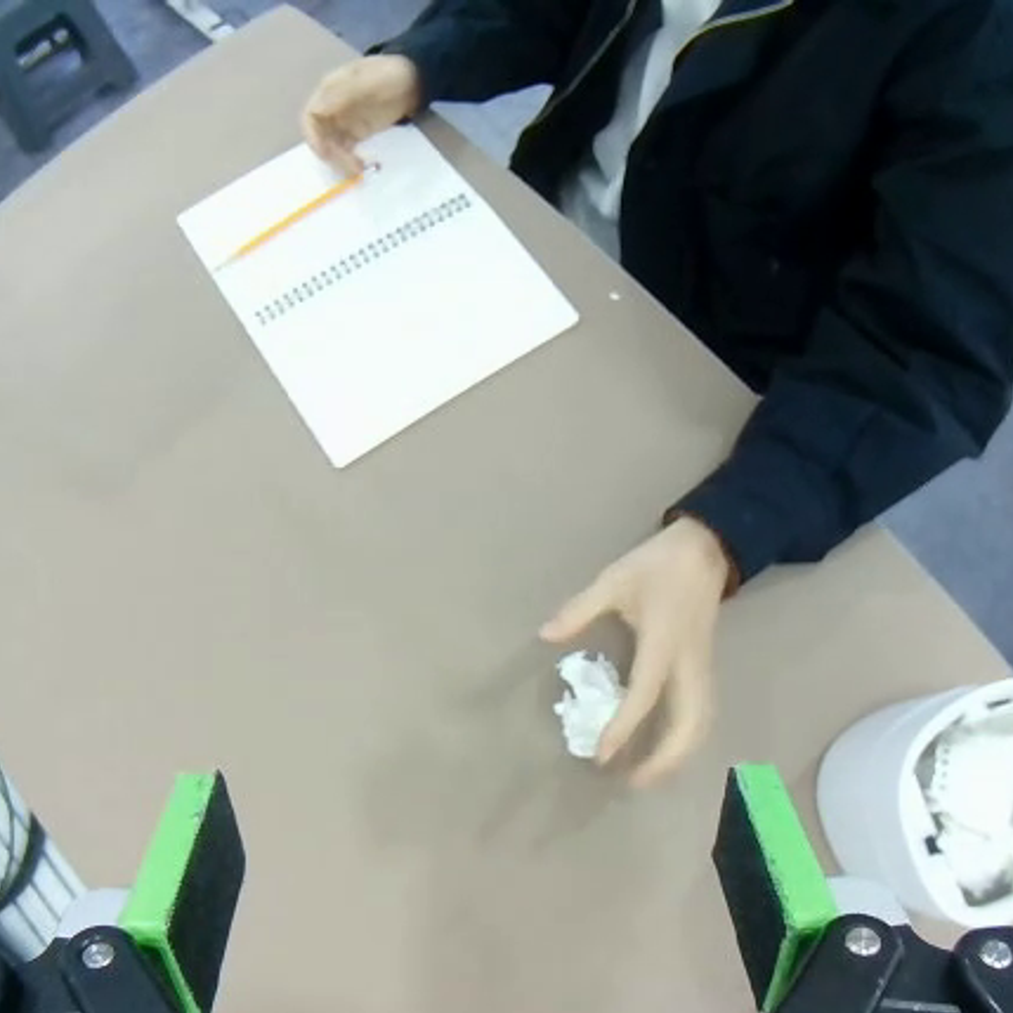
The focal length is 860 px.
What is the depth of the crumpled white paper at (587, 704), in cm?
55.9
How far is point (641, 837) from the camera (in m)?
0.54
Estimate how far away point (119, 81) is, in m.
1.62
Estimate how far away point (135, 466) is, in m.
0.57
